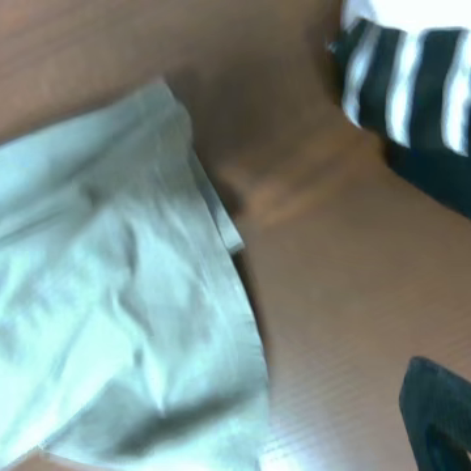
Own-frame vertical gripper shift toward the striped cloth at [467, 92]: Up
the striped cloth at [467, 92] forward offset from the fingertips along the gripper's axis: 13.6 centimetres
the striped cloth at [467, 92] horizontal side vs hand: Right
